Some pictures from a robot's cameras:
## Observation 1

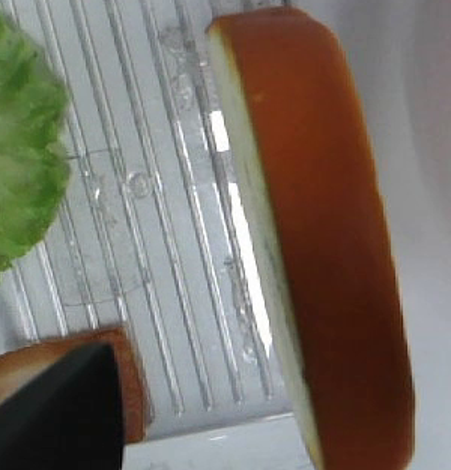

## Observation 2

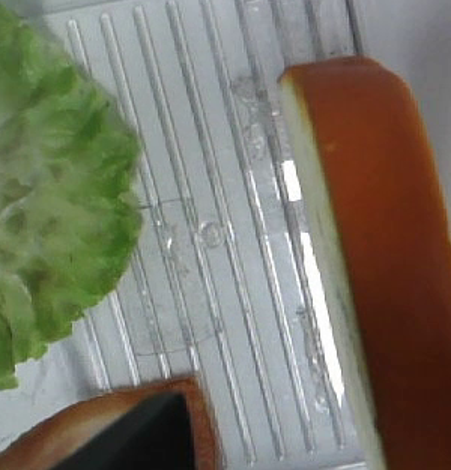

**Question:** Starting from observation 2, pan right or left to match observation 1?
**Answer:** right

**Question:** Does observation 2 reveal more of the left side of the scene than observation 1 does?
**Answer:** yes

